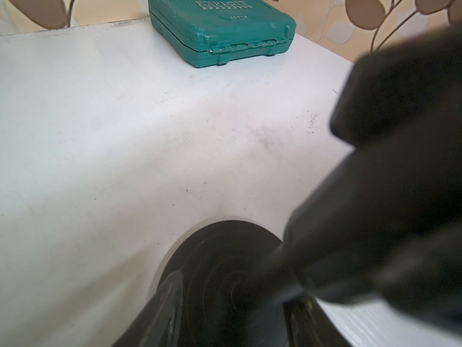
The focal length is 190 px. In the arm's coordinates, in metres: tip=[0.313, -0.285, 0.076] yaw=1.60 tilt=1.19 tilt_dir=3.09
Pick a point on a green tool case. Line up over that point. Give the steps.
Green tool case: at (215, 31)
Where the gripper would land: (220, 301)
Offset right in the image ≈ -0.027 m
Offset up in the image ≈ 0.327 m
Image right, in the arm's axes = (cos(yaw), sin(yaw)) = (cos(1.60), sin(1.60)) = (-0.029, 1.000)
Image up, in the arm's axes = (-sin(yaw), cos(yaw)) = (-1.000, -0.029)
Move = offset right * image right + offset up * image up = -0.027 * (-0.029, 1.000) + 0.327 * (-1.000, -0.029) = (-0.326, -0.036) m
Target = tip + move = (0.313, -0.285) + (-0.326, -0.036) = (-0.013, -0.321) m
Length of the move = sqrt((-0.326)^2 + (-0.036)^2) = 0.328 m
Lined up to begin with (within 0.02 m)? 0.328 >= 0.02, so no
